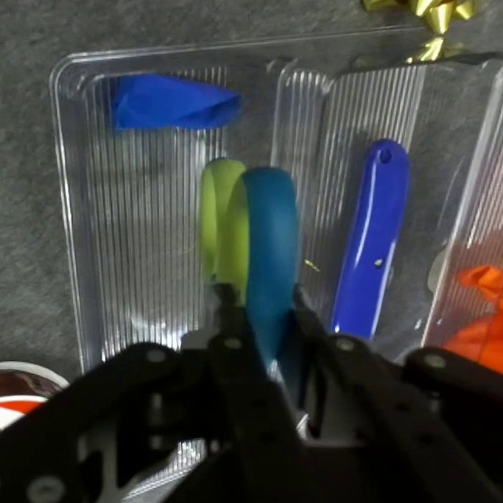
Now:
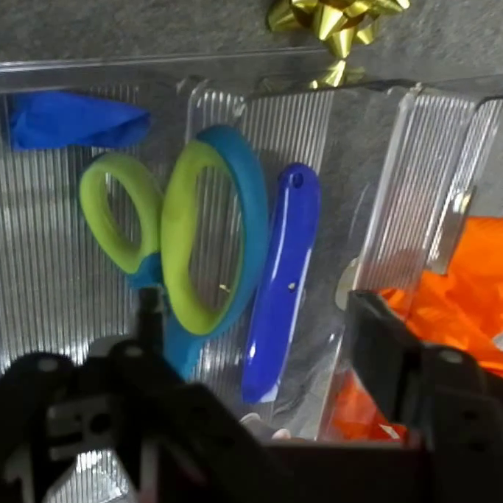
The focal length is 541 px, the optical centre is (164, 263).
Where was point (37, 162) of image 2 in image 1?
[135, 141]
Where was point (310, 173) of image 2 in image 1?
[399, 149]
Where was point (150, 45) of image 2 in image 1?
[245, 29]
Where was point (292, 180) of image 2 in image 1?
[379, 156]
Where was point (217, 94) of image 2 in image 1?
[306, 73]
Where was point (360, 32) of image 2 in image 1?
[459, 7]
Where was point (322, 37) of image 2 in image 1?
[419, 13]
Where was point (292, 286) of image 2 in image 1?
[379, 262]
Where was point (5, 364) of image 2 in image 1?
[104, 331]
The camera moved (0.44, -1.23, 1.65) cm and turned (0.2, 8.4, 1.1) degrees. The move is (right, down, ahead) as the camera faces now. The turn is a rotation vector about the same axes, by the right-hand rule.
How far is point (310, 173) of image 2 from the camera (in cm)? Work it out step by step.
Same point in image 1: (399, 149)
Lens distortion: small
Without the rotation = (399, 149) rotated by (-0.2, -8.4, -1.1) degrees = (308, 153)
Shift in y = 153 - 173 = -20 px
Pixels from centre = 153 - 263 = -110 px
Depth = (focal length * move down - pixels from centre * move ahead) / shift = (541 * (-1.23) - (-110) * 1.65) / (-20) = (-665.43 - (-181.5)) / (-20) = -483.93 / (-20) = 24.2 cm
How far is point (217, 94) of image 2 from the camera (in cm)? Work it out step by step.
Same point in image 1: (306, 73)
Lens distortion: small
Without the rotation = (306, 73) rotated by (-0.2, -8.4, -1.1) degrees = (220, 78)
Shift in y = 78 - 94 = -16 px
Pixels from centre = 78 - 263 = -185 px
Depth = (focal length * move down - pixels from centre * move ahead) / shift = (541 * (-1.23) - (-185) * 1.65) / (-16) = (-665.43 - (-305.25)) / (-16) = -360.18 / (-16) = 22.5 cm
